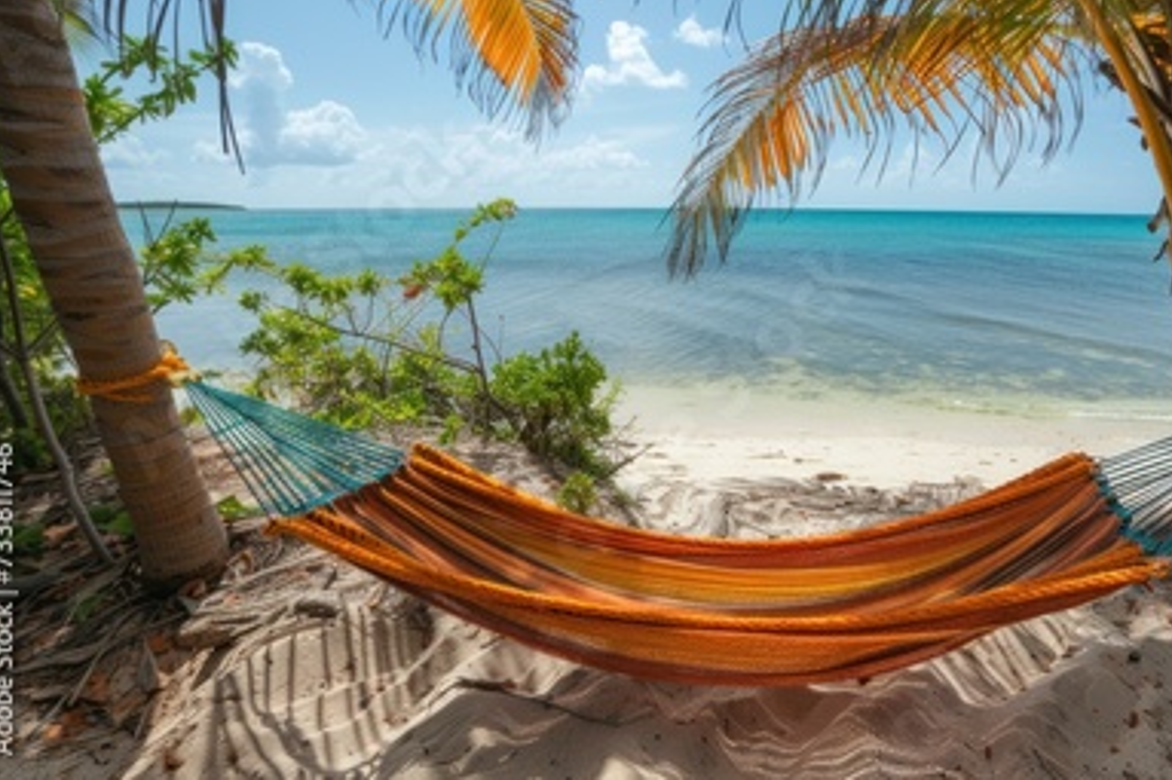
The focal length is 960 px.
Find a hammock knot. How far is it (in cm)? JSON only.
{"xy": [142, 380], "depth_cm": 238.4}
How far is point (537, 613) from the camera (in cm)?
207.3
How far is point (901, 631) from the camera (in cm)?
201.7
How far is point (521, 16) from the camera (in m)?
4.006
